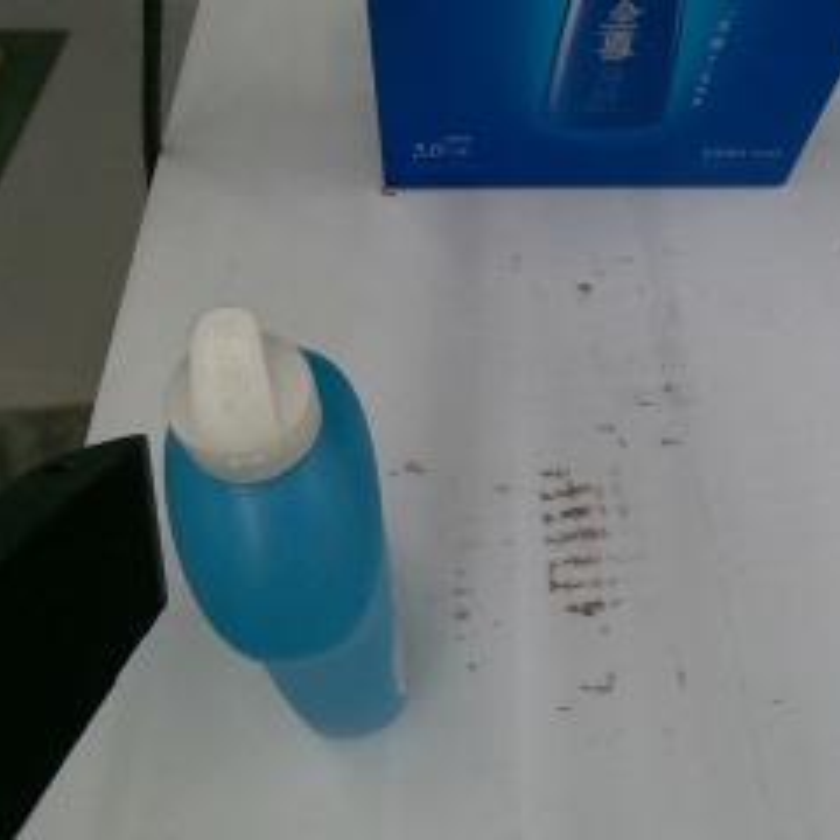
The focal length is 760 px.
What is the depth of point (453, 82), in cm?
40.1
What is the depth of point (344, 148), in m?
0.48
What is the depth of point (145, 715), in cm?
31.3
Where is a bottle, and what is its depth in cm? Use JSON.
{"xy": [267, 449], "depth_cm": 16.6}
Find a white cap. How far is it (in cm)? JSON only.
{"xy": [243, 390], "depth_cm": 16.2}
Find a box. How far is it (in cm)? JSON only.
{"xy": [537, 92], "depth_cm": 40.7}
